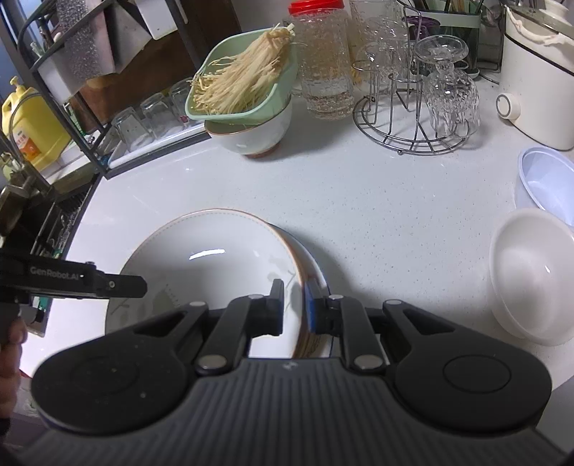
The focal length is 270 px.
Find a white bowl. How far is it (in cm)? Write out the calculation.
Pixel: (254, 141)
Edges: (216, 143), (290, 123)
Apparent size = √((290 − 216)² + (143 − 123)²) = 77 px
Real size ≈ 9.4 cm
Depth = focal length × real size / apparent size = 270 × 9.4 / 77 = 33.0 cm
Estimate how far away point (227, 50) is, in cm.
30.5
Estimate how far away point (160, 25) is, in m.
0.260
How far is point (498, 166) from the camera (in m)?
0.251
